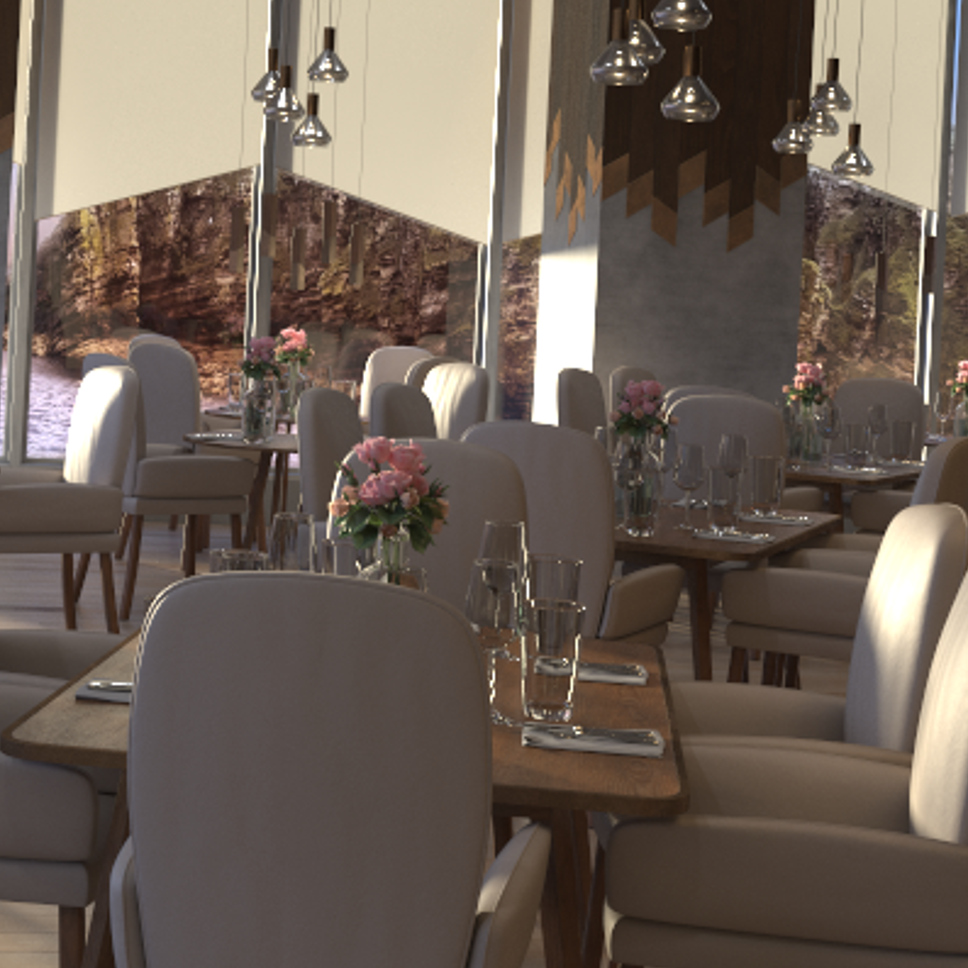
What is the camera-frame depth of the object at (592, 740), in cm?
322.6
